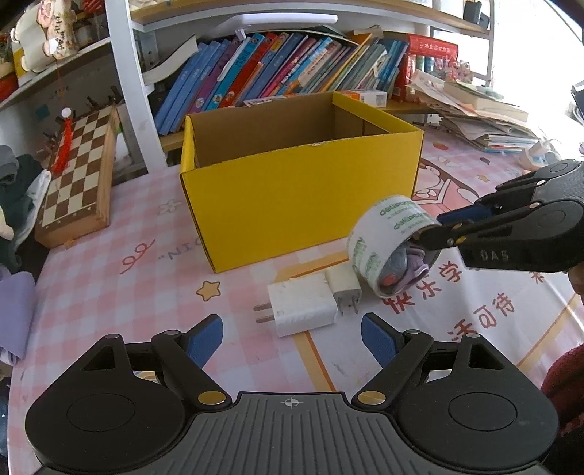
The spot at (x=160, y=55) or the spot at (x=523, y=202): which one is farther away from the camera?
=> the spot at (x=160, y=55)
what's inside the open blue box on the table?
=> the box is yellow, and it looks empty.
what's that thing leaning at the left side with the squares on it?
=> a wooden chessboard
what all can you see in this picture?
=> there's an open box, a row of books on a shelf, a checkered board, some small white items on a patterned tabletop, and black gripper parts.
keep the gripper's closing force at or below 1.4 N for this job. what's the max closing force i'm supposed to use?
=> the closing force should stay at or below 1.4 N.
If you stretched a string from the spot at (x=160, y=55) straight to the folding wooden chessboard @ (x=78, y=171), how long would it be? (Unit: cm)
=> 42.7 cm
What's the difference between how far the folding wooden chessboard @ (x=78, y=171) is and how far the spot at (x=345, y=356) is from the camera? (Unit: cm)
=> 13.6 cm
